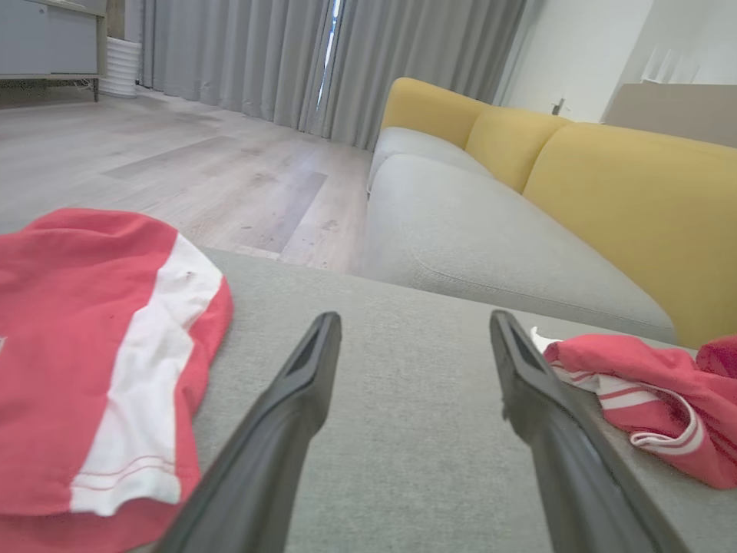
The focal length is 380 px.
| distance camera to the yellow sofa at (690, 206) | 28.1 in |
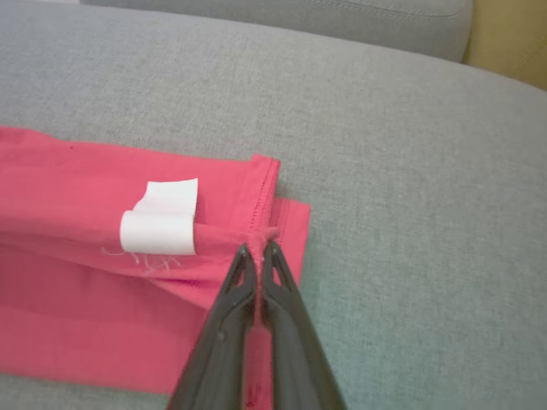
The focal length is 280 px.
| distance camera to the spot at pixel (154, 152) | 6.4 in |
